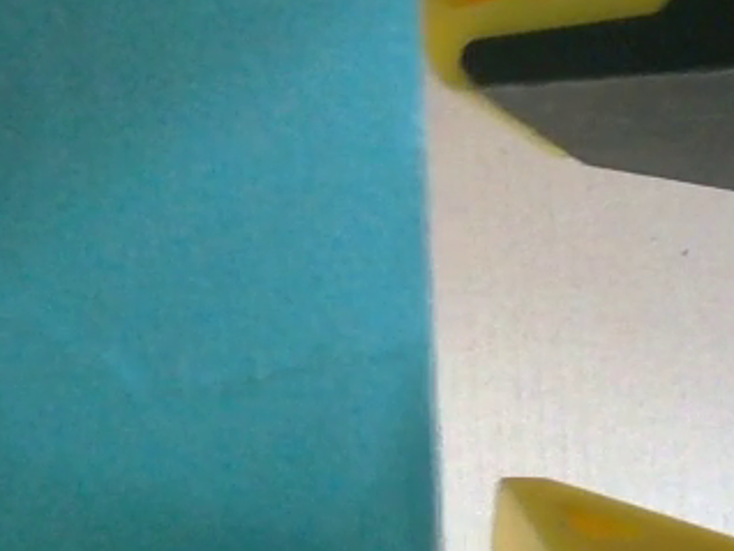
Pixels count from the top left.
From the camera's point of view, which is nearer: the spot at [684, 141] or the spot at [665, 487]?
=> spot at [684, 141]
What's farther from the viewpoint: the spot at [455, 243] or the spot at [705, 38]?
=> spot at [455, 243]
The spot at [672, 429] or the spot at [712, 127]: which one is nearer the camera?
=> spot at [712, 127]
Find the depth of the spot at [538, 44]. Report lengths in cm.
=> 9.5
